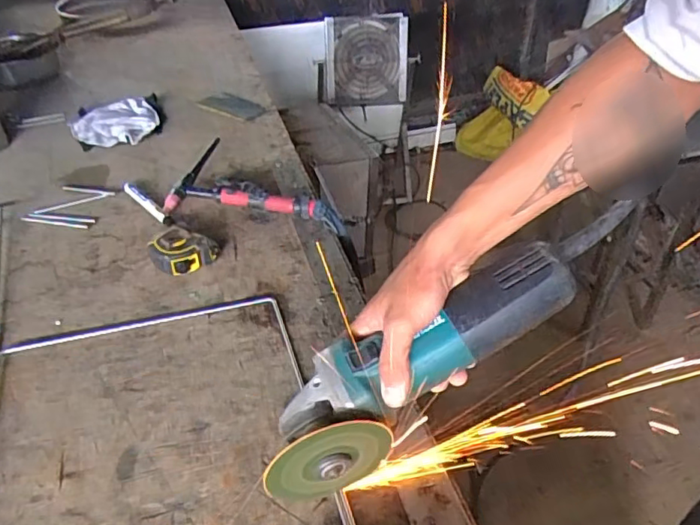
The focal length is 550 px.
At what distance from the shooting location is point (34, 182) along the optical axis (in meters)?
0.861

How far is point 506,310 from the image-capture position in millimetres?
433

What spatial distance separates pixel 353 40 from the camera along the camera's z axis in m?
1.981

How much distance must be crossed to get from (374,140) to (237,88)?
135.5 cm

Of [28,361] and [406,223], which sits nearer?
[28,361]

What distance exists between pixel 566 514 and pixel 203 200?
106.3cm

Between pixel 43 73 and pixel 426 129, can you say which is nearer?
pixel 43 73

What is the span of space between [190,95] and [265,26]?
42.93 inches

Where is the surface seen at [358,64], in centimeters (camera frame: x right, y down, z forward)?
(3.0, -72.4, 201.2)

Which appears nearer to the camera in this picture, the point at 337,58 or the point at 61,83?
the point at 61,83

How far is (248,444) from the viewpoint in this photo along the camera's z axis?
0.512 m

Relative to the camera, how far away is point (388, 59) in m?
2.049

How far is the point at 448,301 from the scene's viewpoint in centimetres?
44.8

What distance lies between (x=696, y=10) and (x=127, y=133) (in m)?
0.857

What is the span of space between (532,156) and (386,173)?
174.5 cm

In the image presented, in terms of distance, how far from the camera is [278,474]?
41.9 centimetres

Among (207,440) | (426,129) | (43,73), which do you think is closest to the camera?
(207,440)

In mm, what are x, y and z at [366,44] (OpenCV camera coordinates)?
(60, -793, 2000)

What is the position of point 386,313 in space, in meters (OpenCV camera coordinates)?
(0.029, 0.041, 0.435)

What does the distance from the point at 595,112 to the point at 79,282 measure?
601 millimetres

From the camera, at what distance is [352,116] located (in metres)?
2.245

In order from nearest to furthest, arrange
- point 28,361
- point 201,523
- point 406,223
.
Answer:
1. point 201,523
2. point 28,361
3. point 406,223

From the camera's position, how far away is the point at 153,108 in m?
1.010
